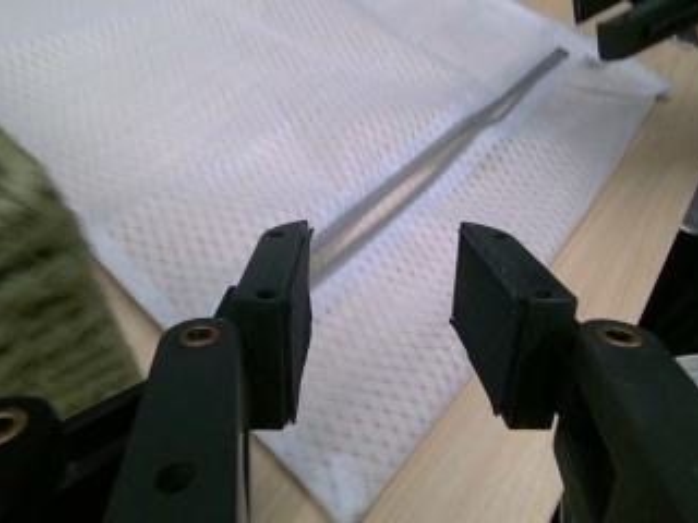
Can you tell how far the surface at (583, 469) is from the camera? 0.067 meters
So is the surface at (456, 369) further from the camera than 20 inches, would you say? no
